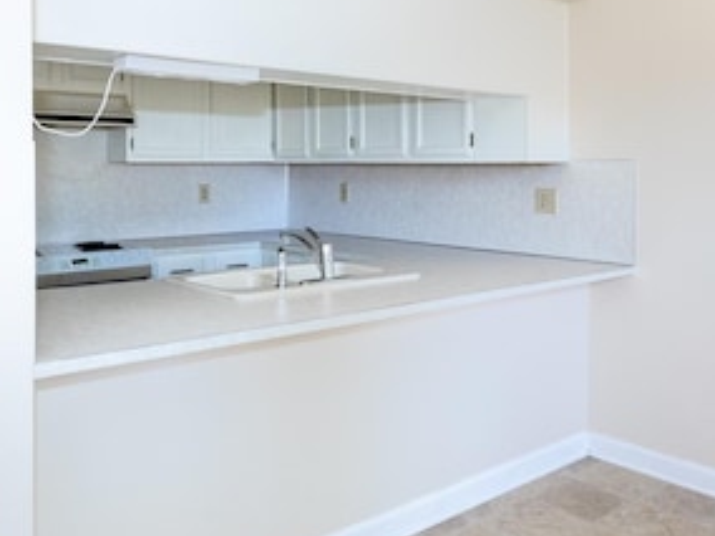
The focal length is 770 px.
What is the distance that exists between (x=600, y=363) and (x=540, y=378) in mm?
354

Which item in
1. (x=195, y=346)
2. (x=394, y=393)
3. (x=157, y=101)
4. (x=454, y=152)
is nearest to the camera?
(x=195, y=346)

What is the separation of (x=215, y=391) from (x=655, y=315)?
1.89m

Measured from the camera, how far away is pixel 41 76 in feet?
11.3

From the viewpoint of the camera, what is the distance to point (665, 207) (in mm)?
3069

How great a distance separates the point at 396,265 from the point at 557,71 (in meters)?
1.12

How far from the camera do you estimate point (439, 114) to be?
3408 millimetres

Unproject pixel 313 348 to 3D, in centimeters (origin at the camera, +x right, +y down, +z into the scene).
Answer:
(-13, 24, 247)

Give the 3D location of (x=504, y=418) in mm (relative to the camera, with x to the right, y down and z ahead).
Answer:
(594, 589, 3123)

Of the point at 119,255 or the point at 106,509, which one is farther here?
the point at 119,255

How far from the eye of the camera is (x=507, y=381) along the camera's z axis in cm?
312

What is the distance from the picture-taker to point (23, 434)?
171 cm

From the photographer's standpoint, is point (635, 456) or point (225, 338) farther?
point (635, 456)

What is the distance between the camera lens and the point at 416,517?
9.23ft

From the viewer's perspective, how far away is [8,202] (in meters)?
1.61

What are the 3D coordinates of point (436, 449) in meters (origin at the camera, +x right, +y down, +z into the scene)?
(0.30, 0.65, 2.88)

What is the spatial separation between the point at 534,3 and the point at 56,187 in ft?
8.41

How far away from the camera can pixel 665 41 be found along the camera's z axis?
298cm

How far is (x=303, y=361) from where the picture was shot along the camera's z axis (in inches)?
96.4

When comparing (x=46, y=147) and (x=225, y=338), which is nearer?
(x=225, y=338)

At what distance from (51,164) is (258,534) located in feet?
7.99

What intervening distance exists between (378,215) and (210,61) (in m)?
2.23

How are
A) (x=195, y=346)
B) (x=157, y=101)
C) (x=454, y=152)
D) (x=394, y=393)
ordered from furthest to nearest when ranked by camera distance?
1. (x=157, y=101)
2. (x=454, y=152)
3. (x=394, y=393)
4. (x=195, y=346)
